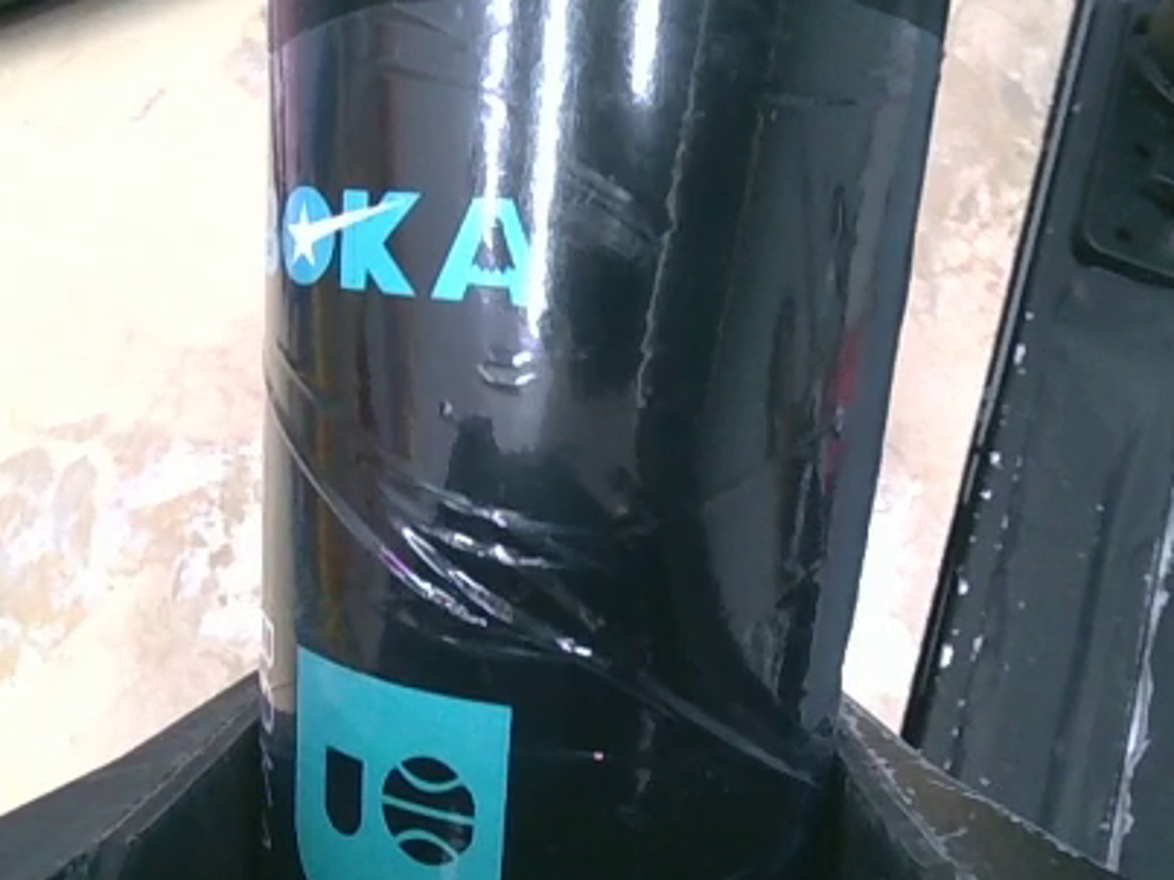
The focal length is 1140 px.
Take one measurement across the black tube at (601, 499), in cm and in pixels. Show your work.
True size ≈ 5.2 cm
Edges: (270, 494), (870, 504)
Size in the image = √((870 − 270)² + (504 − 494)²) = 600 px
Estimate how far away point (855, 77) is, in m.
0.083
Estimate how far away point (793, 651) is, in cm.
9.6
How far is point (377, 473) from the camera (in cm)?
8.8
